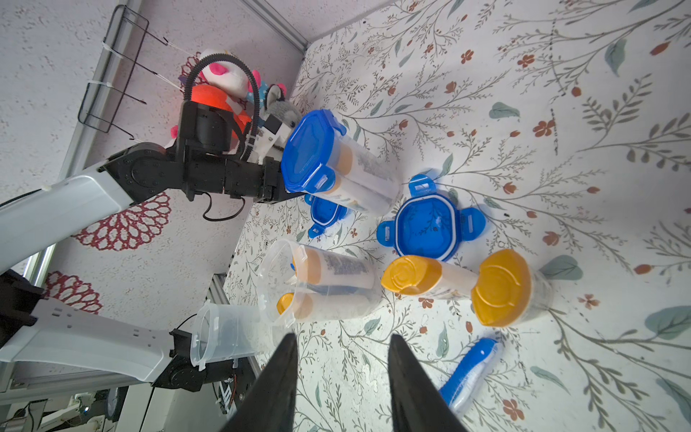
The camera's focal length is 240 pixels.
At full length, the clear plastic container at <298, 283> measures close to 15.2 centimeters.
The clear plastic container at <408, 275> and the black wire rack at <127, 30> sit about 72.9 centimeters from each other.
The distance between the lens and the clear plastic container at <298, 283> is 22.8 centimeters.
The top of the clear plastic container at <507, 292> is 12.0 centimeters above the work surface.
